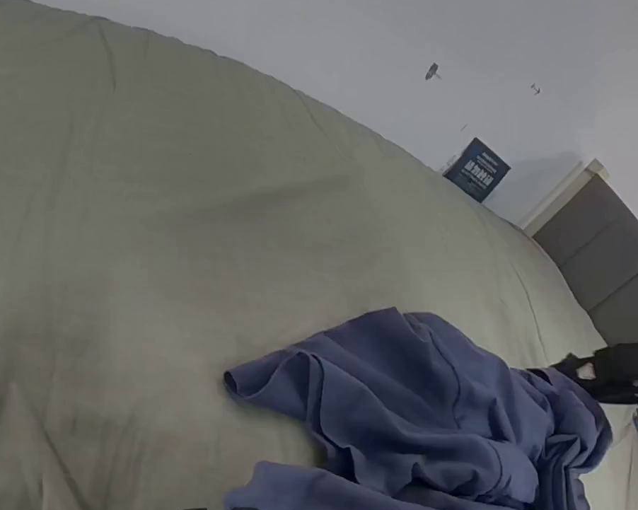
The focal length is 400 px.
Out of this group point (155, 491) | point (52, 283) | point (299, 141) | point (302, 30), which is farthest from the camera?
point (302, 30)

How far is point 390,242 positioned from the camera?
0.452 m

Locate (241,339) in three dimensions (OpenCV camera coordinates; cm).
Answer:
(-4.5, 5.0, 23.1)

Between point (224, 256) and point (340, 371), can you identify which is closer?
point (340, 371)

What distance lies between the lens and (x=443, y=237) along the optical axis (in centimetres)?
58.8

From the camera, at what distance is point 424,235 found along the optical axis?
540 mm

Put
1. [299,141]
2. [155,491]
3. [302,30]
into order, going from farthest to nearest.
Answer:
[302,30] → [299,141] → [155,491]

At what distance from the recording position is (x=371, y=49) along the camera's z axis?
2.657 ft

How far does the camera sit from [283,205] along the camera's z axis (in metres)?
0.369

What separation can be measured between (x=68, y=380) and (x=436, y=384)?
9.10 inches

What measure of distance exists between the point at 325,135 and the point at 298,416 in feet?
1.578

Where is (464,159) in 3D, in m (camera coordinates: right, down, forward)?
(0.391, -0.262, 1.040)

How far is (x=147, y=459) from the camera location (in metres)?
0.148

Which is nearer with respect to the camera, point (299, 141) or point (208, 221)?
point (208, 221)

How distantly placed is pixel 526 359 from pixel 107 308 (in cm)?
51.1

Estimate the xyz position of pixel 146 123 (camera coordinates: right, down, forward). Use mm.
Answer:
(-154, -130, 345)

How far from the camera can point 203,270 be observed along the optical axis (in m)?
0.251

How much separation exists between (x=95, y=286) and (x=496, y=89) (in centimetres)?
101.0

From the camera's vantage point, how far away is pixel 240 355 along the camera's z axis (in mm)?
222

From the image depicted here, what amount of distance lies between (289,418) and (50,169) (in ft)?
0.758

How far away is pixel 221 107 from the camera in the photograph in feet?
1.540

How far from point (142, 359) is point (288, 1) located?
30.29 inches

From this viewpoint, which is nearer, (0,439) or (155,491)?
(0,439)
